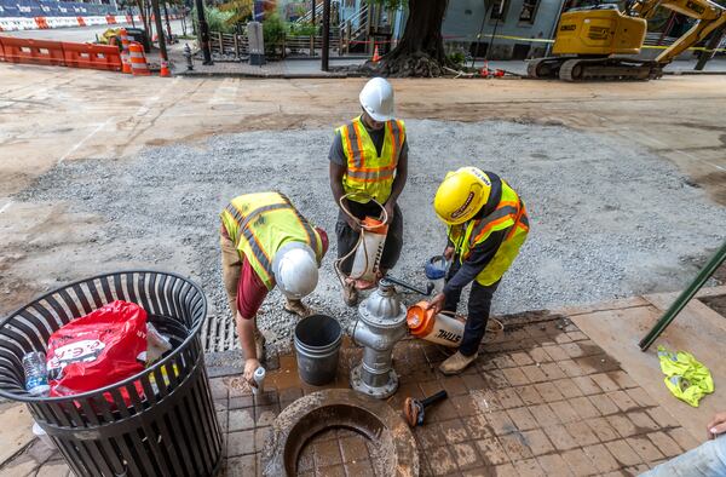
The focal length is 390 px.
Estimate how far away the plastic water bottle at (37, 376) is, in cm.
165.1
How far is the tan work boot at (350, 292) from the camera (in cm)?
358.8
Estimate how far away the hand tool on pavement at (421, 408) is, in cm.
249.6
